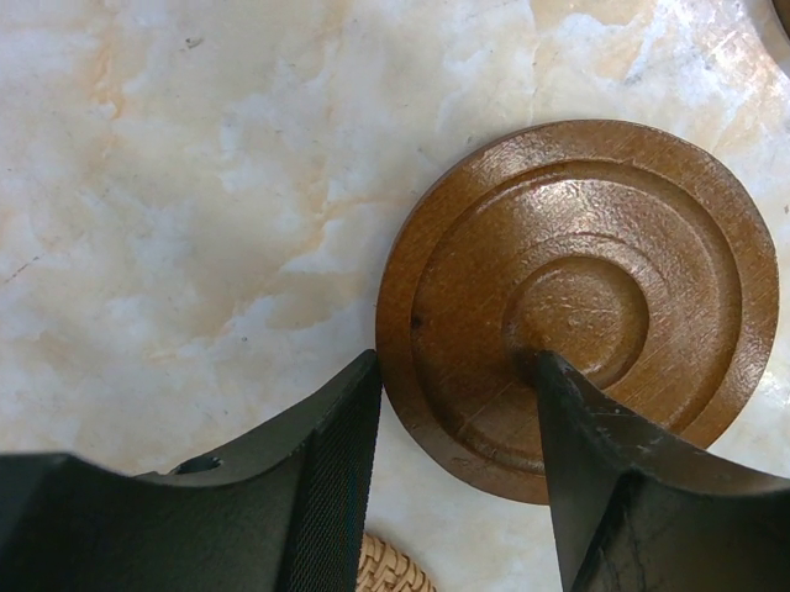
Query: fingertips—the ringed brown coaster located at 583,249 distance (mm)?
Result: ~46 mm
